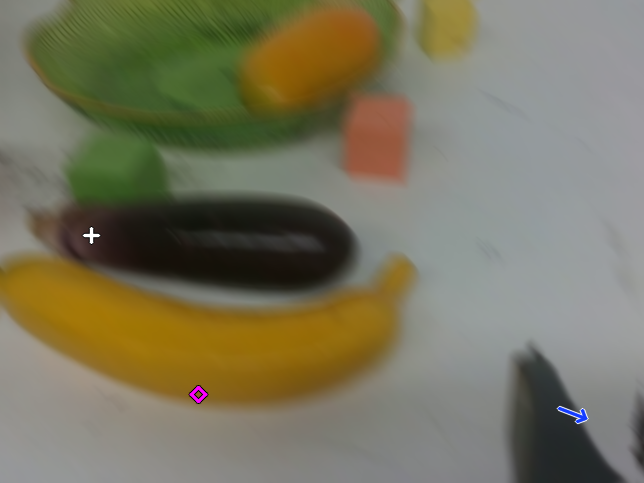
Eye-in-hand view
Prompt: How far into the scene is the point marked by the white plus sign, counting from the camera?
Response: about 29.4 centimetres

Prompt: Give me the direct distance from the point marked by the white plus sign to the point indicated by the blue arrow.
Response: about 23.3 centimetres

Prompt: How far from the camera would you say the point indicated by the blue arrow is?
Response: about 24.0 centimetres

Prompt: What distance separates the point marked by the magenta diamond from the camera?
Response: about 23.7 centimetres

